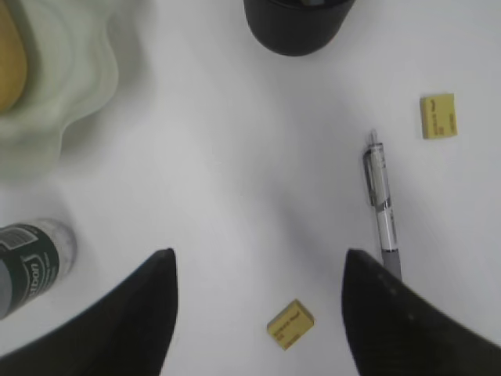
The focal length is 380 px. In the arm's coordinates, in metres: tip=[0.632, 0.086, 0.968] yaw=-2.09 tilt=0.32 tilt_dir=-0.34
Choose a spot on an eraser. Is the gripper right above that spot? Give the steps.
Eraser: at (290, 323)
Where the gripper would land: (268, 201)
Gap right in the image ≈ 0.018 m
Gap up in the image ≈ -0.094 m
Image right, in the arm's axes = (cos(yaw), sin(yaw)) = (cos(-2.09), sin(-2.09)) = (-0.496, -0.868)
Image up, in the arm's axes = (-sin(yaw), cos(yaw)) = (0.868, -0.496)
Move = gap right × image right + gap up × image up = 0.018 × (-0.496, -0.868) + (-0.094) × (0.868, -0.496) = (-0.091, 0.031) m
New position = tip + move = (0.632, 0.086) + (-0.091, 0.031) = (0.541, 0.117) m
Length of the move = √((-0.091)² + 0.031²) = 0.096 m
Lined up (within 0.02 m)? 0.096 ≥ 0.02, so no
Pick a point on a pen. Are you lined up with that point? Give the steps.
Pen: at (381, 204)
Where the gripper would land: (268, 201)
Gap right in the image ≈ 0.086 m
Gap up in the image ≈ 0.000 m
Image right, in the arm's axes = (cos(yaw), sin(yaw)) = (cos(-2.09), sin(-2.09)) = (-0.496, -0.868)
Image up, in the arm's axes = (-sin(yaw), cos(yaw)) = (0.868, -0.496)
Move = gap right × image right + gap up × image up = 0.086 × (-0.496, -0.868) + 0.000 × (0.868, -0.496) = (-0.043, -0.075) m
New position = tip + move = (0.632, 0.086) + (-0.043, -0.075) = (0.589, 0.011) m
Length of the move = √((-0.043)² + (-0.075)²) = 0.086 m
Lined up (within 0.02 m)? 0.086 ≥ 0.02, so no
